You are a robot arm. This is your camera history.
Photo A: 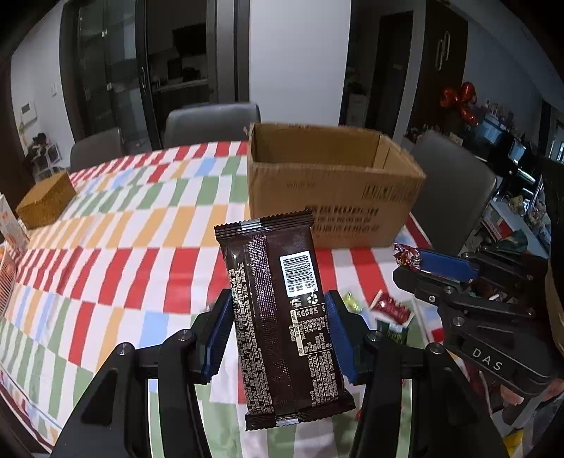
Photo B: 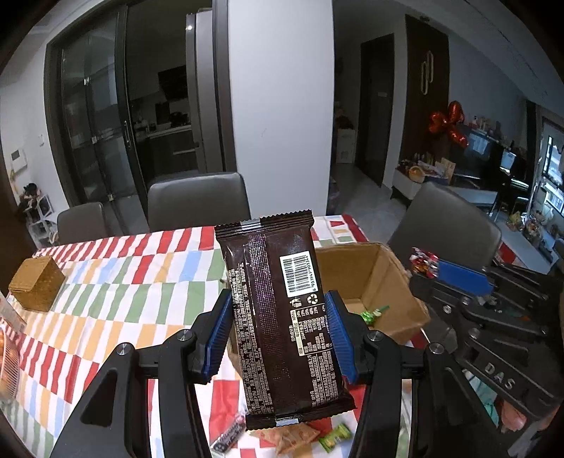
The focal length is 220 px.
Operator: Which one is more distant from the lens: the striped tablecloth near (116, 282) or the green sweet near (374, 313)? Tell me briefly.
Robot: The striped tablecloth sits farther back.
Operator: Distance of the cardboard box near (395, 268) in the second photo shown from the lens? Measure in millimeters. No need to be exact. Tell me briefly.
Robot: It's 275 millimetres away.
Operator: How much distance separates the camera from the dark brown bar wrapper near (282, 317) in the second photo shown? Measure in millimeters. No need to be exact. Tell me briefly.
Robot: 105 millimetres.
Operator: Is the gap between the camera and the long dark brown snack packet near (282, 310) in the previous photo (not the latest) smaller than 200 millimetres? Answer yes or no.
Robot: yes
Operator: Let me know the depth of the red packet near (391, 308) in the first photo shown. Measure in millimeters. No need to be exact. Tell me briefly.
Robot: The red packet near (391, 308) in the first photo shown sits about 246 millimetres away.
